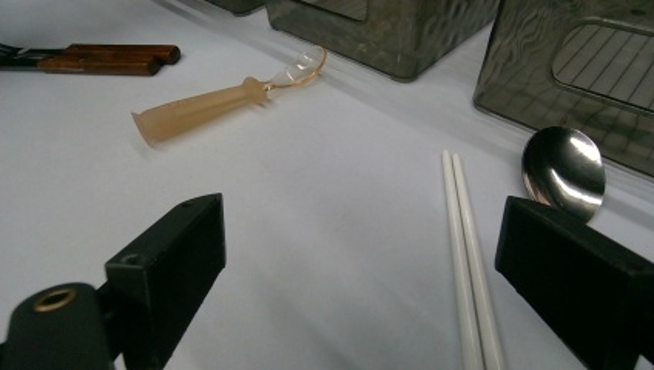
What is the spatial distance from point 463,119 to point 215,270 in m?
0.167

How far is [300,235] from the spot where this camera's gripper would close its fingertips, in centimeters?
4.9

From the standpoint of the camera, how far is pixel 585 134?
0.156 m

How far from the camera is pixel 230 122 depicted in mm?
212

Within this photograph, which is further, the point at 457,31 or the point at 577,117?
the point at 457,31

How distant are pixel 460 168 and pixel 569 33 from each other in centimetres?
7.5

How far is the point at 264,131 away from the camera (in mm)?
203

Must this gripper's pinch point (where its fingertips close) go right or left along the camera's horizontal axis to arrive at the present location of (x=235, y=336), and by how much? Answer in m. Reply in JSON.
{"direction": "left", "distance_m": 0.043}

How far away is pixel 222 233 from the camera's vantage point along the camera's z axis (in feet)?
0.297

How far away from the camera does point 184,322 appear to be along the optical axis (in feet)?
0.237

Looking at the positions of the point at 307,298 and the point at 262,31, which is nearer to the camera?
the point at 307,298

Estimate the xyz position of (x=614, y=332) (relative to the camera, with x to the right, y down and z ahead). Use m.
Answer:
(0.054, 0.028, 0.063)

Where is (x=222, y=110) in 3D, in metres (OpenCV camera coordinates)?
(-0.066, -0.048, 0.214)

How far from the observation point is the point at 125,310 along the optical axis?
0.061 metres

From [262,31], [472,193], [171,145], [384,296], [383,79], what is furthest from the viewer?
[262,31]

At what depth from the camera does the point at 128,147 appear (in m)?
0.204

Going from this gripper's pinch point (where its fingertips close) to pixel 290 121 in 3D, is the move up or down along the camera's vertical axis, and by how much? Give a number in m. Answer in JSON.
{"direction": "up", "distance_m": 0.046}

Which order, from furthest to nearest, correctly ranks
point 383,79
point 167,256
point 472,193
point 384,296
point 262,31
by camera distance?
point 262,31 → point 383,79 → point 472,193 → point 384,296 → point 167,256

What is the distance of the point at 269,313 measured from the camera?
0.131 metres

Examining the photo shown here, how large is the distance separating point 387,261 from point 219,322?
0.236 ft

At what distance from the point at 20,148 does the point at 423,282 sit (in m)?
0.252

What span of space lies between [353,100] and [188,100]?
0.103 metres

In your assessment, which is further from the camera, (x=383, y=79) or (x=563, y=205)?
(x=383, y=79)

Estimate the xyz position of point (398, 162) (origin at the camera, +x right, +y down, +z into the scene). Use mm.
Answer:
(38, -12, 178)

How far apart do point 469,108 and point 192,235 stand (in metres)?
0.183

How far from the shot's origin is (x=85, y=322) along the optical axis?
5.1 cm

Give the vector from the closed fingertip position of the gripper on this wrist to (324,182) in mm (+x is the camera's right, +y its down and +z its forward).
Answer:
(-10, -8, 61)
